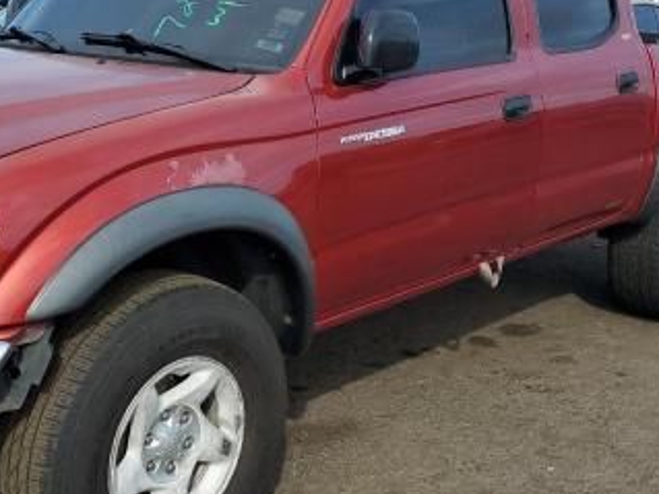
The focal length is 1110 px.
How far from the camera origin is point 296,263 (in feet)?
10.3

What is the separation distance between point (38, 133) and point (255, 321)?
768 millimetres

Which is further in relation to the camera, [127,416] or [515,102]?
[515,102]

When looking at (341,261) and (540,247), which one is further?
(540,247)

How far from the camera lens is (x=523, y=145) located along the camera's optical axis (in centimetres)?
408

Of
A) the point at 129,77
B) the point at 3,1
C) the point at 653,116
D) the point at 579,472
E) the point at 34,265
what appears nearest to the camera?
the point at 34,265

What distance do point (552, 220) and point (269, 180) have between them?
5.69ft

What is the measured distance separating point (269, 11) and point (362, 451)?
1.53 meters

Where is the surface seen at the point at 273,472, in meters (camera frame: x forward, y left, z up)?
(3.14, 0.16, -0.64)

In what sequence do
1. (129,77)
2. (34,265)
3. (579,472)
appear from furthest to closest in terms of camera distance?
(579,472) → (129,77) → (34,265)

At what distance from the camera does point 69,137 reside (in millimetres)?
2630

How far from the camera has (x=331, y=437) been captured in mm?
3960

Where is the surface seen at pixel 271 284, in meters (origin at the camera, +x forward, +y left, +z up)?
(3.27, 0.17, -0.11)

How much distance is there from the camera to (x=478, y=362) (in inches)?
190

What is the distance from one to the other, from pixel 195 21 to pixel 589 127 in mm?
1750

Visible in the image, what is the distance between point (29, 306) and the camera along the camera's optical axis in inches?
95.2

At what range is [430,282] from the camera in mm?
3908

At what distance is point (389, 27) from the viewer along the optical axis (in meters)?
3.21

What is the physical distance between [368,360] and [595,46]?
1.57 meters

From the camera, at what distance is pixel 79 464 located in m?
2.54

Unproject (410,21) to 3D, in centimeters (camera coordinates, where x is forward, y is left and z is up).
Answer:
(327, -23, 65)

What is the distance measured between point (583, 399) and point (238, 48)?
209cm

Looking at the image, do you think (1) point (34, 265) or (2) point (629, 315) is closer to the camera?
(1) point (34, 265)
